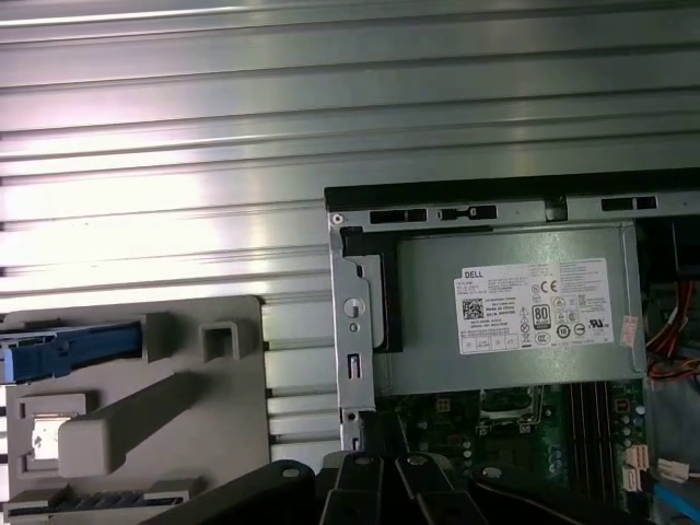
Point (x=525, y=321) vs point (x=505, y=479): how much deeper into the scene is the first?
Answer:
Point (x=525, y=321) is 10.8 centimeters farther back.
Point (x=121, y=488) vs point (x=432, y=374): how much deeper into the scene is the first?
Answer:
Point (x=121, y=488) is 14.5 centimeters farther back.
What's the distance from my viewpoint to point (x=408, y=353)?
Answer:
Around 21.2 centimeters.
